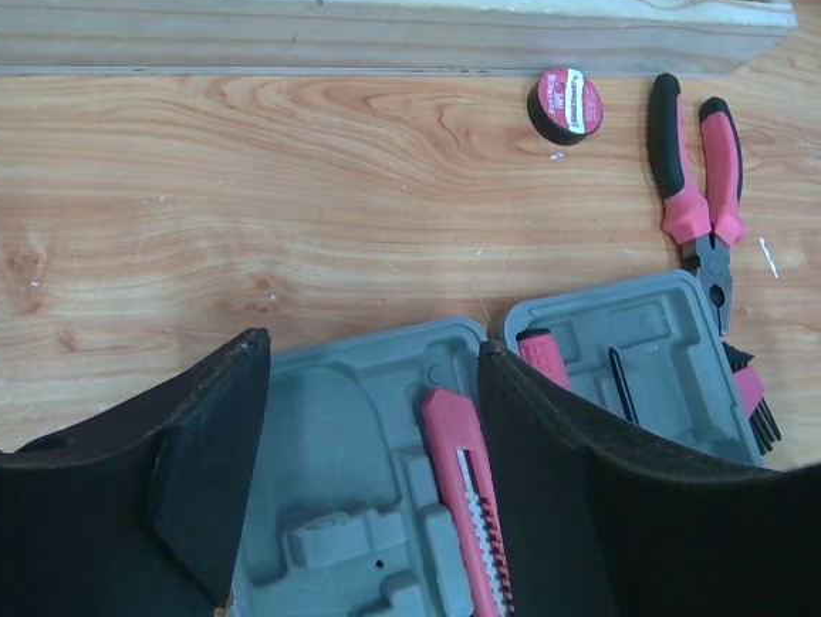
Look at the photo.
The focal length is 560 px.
The approach-axis offset between the TCP and the pliers at 705,226 is 140 mm.
The left/right gap between the gripper fingers and the pliers at 705,226 measures 180 mm right.
